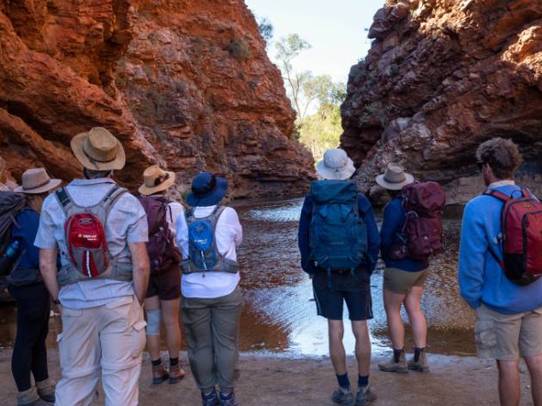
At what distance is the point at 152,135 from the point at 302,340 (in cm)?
2289

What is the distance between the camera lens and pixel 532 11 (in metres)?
18.6

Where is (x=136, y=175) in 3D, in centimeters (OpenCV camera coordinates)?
(-433, -93, 1686)

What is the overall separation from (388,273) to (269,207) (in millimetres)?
22588

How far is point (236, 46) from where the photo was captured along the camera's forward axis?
33.2 metres

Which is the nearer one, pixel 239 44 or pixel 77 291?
pixel 77 291

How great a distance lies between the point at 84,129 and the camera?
14093 mm

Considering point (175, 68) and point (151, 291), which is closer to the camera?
point (151, 291)

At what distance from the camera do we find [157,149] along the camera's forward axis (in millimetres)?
26838

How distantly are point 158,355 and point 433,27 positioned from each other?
22359mm

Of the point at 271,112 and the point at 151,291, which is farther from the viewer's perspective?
the point at 271,112

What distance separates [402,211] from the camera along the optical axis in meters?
3.85

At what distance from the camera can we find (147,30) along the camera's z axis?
29.0m

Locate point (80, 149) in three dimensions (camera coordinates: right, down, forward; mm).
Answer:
(-1033, -303, 2862)

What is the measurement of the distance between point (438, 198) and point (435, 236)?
311 mm

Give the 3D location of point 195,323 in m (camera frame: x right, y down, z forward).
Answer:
(-0.48, 0.79, 3.41)

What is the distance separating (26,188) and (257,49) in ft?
108

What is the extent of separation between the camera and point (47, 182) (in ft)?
13.6

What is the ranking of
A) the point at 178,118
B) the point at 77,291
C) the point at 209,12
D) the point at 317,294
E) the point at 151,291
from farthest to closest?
the point at 209,12 > the point at 178,118 > the point at 151,291 > the point at 317,294 > the point at 77,291

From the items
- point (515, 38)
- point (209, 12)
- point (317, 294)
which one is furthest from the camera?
point (209, 12)

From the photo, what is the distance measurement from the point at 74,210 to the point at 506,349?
2.45m

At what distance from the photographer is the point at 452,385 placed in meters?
3.74

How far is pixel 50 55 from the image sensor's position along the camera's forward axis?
13828mm
